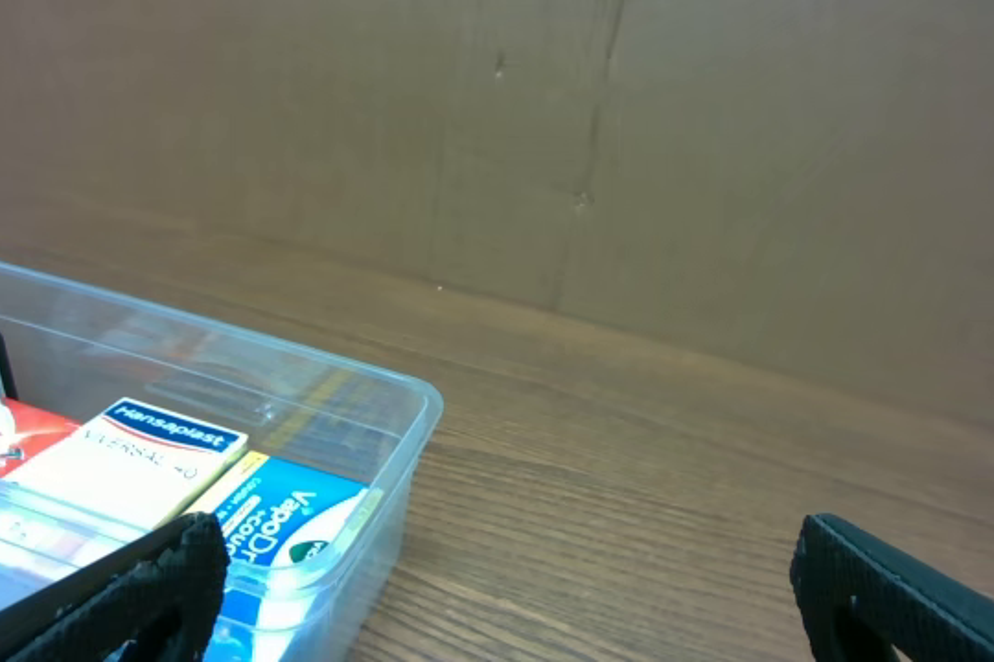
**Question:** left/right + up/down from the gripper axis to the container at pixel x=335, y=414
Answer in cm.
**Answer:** 8.7 cm left, 9.9 cm down.

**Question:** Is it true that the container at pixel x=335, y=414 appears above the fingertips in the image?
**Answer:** Yes.

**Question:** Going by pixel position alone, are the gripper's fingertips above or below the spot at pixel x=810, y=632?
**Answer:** Above.

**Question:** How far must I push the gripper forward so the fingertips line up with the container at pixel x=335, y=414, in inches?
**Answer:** 7.5 in.

